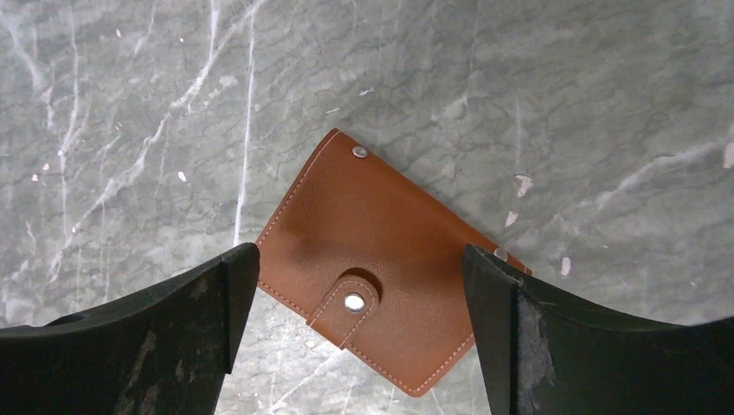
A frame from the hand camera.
distance from the surface at (351, 54) to the snapped-shut card holder at (389, 243)? (Unit: millimetres) Answer in JSON.
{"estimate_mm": 84}
distance from the surface at (172, 73) to the surface at (540, 129)? (Unit: millimetres) Answer in JSON.
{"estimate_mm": 172}
distance from the surface at (533, 203) to the surface at (342, 155)? (Unit: millimetres) Answer in JSON.
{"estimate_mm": 85}
distance from the surface at (684, 276) to the surface at (708, 151)? (Unit: millimetres) Answer in JSON.
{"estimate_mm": 52}
How far does the camera sit from the snapped-shut card holder at (389, 243)? (Unit: millimetres) Answer in JSON.
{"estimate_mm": 161}
